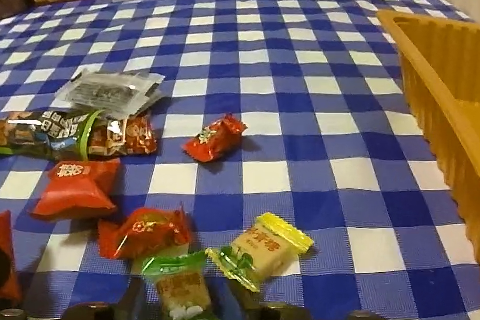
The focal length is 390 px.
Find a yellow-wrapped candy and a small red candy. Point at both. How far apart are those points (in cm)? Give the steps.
Yellow-wrapped candy: at (260, 248), depth: about 18.2 cm
Small red candy: at (214, 138), depth: about 23.8 cm
Gap across the image: about 6.2 cm
Depth gap = 23.8 - 18.2 = 5.6 cm
Distance = sqrt(gap across the image^2 + depth gap^2) = sqrt(6.2^2 + 5.6^2) = 8.4 cm
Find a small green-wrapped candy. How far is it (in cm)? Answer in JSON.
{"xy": [184, 290], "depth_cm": 16.3}
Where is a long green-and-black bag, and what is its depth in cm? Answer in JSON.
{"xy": [43, 136], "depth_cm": 26.1}
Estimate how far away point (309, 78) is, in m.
0.309
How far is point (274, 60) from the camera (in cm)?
33.8
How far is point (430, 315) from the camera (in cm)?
14.9
